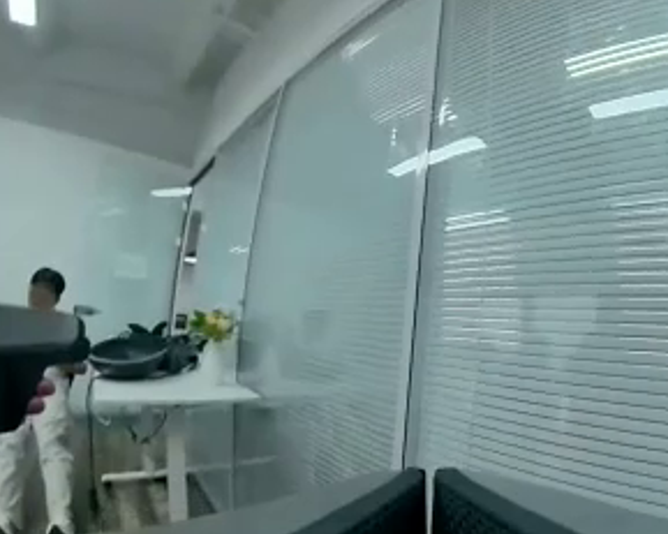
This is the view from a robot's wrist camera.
Which of these is closer to the viewer: the point at (627, 382) or the point at (213, 216)?
A: the point at (213, 216) B: the point at (627, 382)
-> B
Which of these is closer to the viewer: the point at (546, 112) or the point at (262, 181)?
A: the point at (546, 112) B: the point at (262, 181)
-> A
Which of these is closer to the viewer: the point at (290, 17) or the point at (666, 343)?
A: the point at (290, 17) B: the point at (666, 343)
-> B
What's the depth to the point at (449, 68)?
A: 357.0cm B: 136.2cm C: 220.5cm D: 84.1cm
-> D
How far apart, point to point, are the point at (449, 68) and the point at (290, 17)?
A: 101.1cm B: 33.3cm C: 176.1cm D: 58.0cm
-> C
